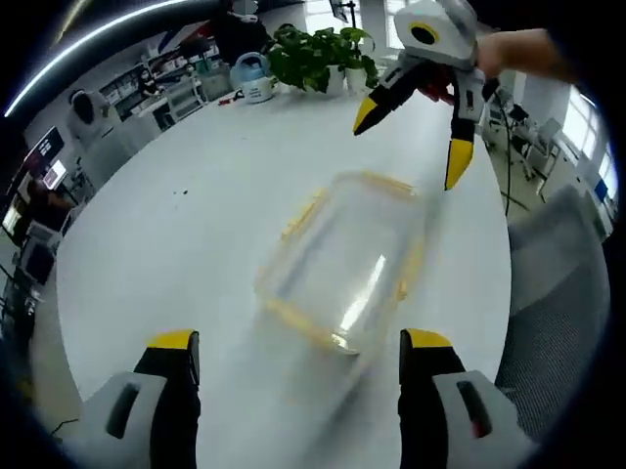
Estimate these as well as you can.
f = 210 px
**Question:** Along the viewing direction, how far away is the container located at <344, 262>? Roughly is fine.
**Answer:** about 9 in

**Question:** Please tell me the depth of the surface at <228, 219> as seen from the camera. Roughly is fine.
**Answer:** about 12 in

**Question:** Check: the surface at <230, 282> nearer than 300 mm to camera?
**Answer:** yes

